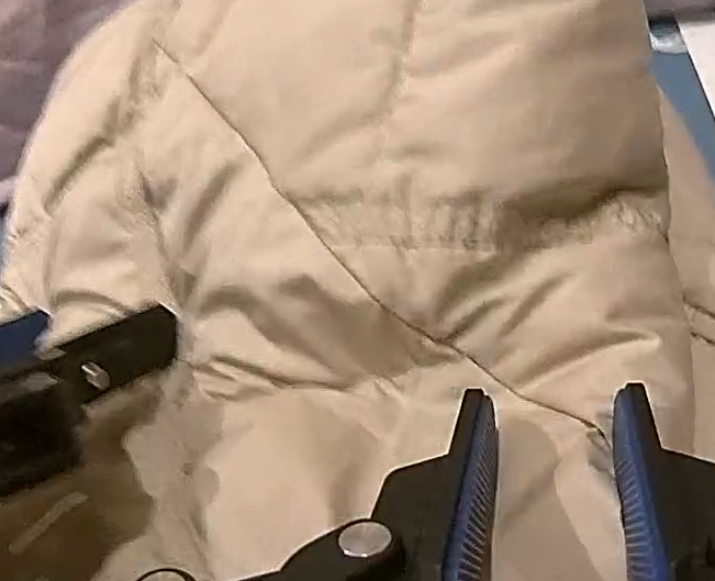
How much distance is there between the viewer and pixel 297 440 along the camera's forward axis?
14.7 centimetres

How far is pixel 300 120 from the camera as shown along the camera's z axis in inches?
6.64

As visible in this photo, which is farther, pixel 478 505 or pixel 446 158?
pixel 446 158

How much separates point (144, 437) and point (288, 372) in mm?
52

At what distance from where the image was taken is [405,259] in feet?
0.47

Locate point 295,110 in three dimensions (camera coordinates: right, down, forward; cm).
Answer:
(-1.7, -4.5, 17.0)

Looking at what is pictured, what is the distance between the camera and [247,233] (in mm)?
170

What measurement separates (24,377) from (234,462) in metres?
0.05

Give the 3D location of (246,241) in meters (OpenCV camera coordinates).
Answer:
(-0.028, -0.012, 0.169)

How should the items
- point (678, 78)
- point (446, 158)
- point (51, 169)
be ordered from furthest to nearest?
point (678, 78) > point (51, 169) > point (446, 158)

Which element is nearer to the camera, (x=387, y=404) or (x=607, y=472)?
(x=607, y=472)

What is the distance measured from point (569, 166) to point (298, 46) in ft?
0.27

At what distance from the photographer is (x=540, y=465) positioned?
118mm

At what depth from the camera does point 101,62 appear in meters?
0.24

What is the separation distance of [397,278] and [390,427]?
32mm

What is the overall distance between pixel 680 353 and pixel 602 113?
0.185 feet

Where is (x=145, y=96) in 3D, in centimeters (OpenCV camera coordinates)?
(-7.5, -6.2, 21.6)

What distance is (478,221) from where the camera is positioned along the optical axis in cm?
13.9

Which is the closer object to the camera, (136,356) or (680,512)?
(680,512)

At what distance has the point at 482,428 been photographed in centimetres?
10.2

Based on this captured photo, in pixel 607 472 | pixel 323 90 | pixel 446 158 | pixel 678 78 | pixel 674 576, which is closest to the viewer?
pixel 674 576

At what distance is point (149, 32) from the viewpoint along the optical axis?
8.92 inches

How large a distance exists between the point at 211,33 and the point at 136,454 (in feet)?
0.42
